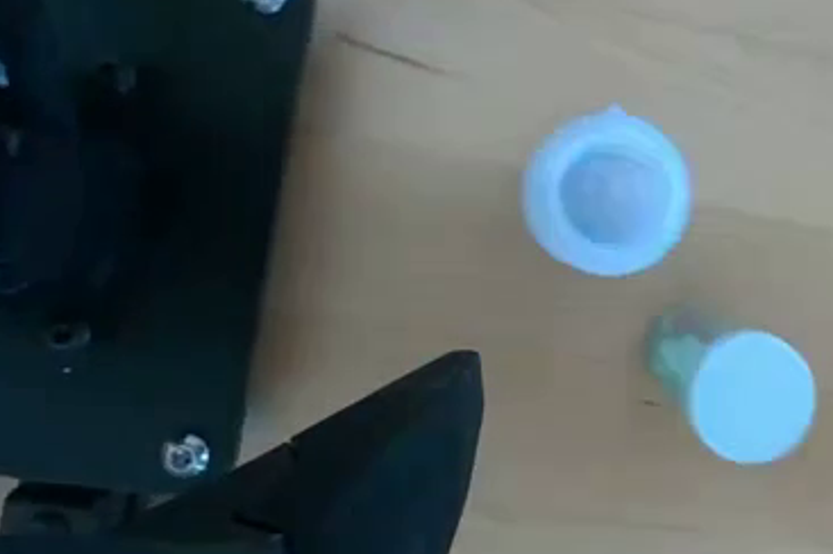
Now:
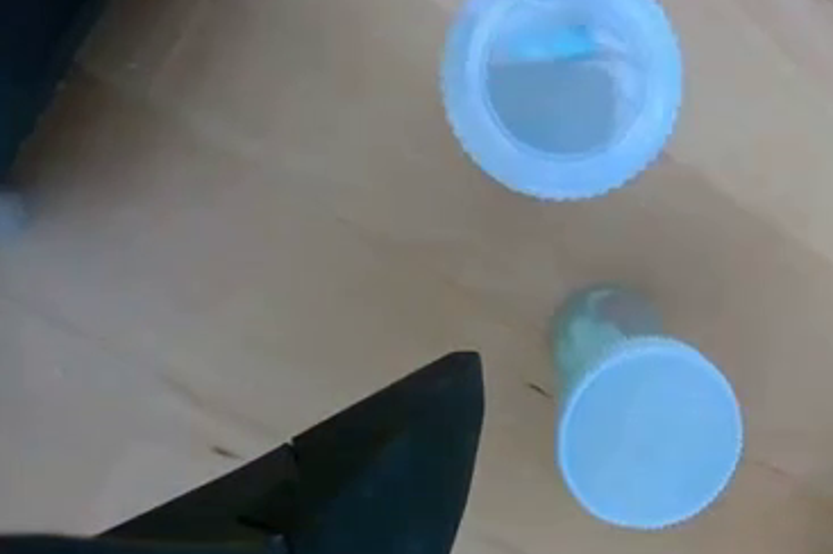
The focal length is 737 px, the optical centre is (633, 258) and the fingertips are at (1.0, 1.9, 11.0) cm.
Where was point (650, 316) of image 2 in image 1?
[717, 317]
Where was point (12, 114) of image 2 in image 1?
[233, 358]
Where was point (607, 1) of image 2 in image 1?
[626, 140]
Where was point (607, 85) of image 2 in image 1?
[644, 187]
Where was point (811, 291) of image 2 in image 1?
[822, 257]
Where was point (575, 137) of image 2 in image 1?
[634, 226]
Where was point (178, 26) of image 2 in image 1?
[300, 245]
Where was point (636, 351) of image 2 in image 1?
[725, 348]
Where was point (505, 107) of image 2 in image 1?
[582, 225]
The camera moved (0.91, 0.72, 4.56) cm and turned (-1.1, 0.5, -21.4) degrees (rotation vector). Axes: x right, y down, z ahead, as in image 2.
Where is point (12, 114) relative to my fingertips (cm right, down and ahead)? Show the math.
Same point in image 1: (233, 358)
Lens distortion: small
Without the rotation = (233, 358) rotated by (1.1, -0.5, 21.4) degrees = (219, 190)
Disparity in x = 219 - 12 = 207 px
Pixels from centre = 219 - 633 = -414 px
Depth = (focal length * move right - pixels from centre * move ahead) / disparity = (737 * 0.91 - (-414) * 4.56) / 207 = (670.67 - (-1887.84)) / 207 = 2558.51 / 207 = 12.4 cm
Right of the camera ~ -10.6 cm
Down from the camera ~ -2.5 cm
From the fingertips = (right, down, depth) - fingertips = (-10.6, -2.5, 12.4) - (1.0, 1.9, 11.0) = (-11.6, -4.4, 1.4) cm
Between the fingers? no
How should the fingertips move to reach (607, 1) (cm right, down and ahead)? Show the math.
Same point in image 1: (626, 140)
Lens distortion: small
Without the rotation = (626, 140) rotated by (1.1, -0.5, 21.4) degrees = (666, 130)
Disparity in y = 130 - 1 = 129 px
Pixels from centre = 130 - 258 = -128 px
Depth = (focal length * move down - pixels from centre * move ahead) / disparity = (737 * 0.72 - (-128) * 4.56) / 129 = (530.64 - (-583.68)) / 129 = 1114.32 / 129 = 8.6 cm
Right of the camera = (x - centre x) * depth / focal length = (607 - 633) * 8.6 / 737 = -0.3 cm
Down from the camera = (y - centre y) * depth / focal length = (1 - 258) * 8.6 / 737 = -3.0 cm
From the fingertips = (right, down, depth) - fingertips = (-0.3, -3.0, 8.6) - (1.0, 1.9, 11.0) = (-1.3, -4.9, -2.4) cm
Between the fingers? no
